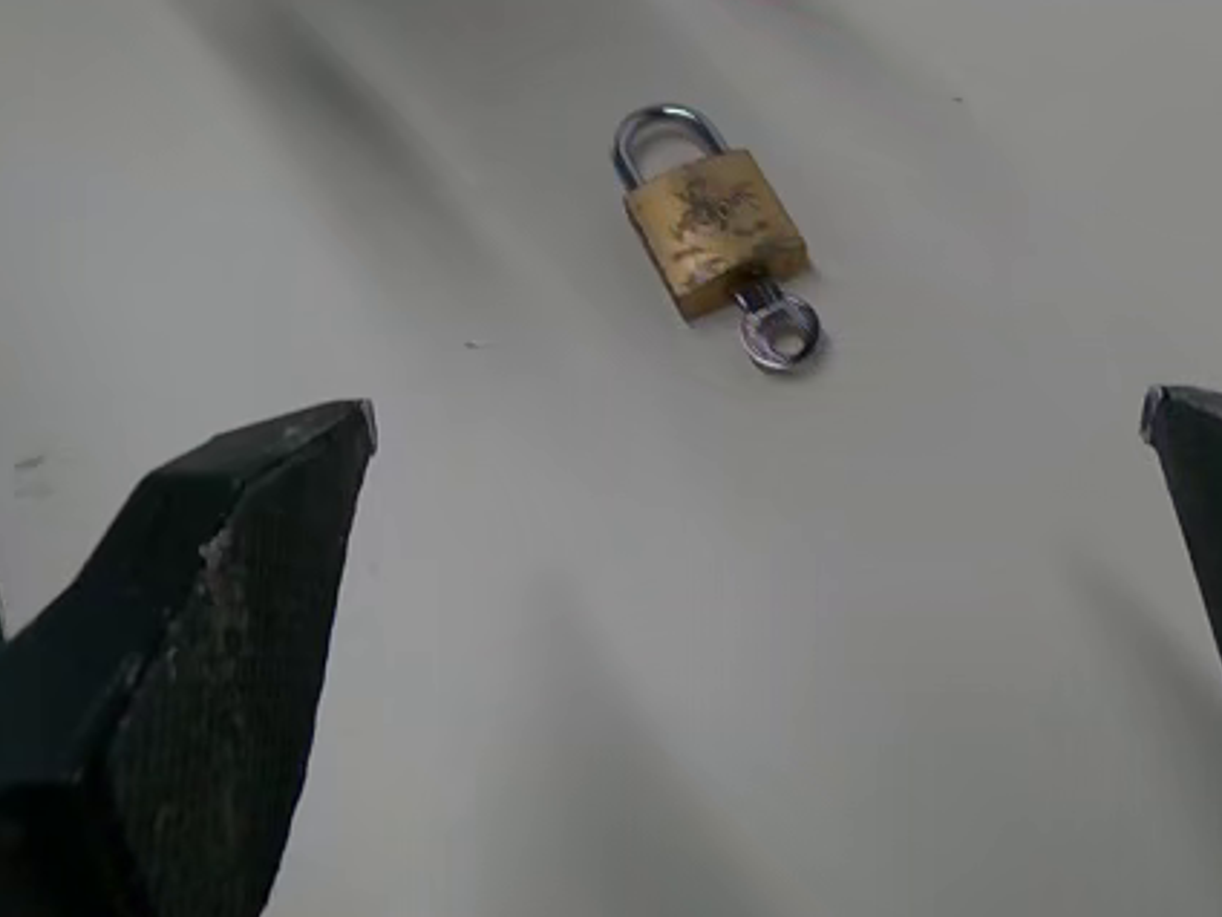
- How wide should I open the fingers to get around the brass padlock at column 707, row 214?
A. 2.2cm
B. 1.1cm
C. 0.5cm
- A
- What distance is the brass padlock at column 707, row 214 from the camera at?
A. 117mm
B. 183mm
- B
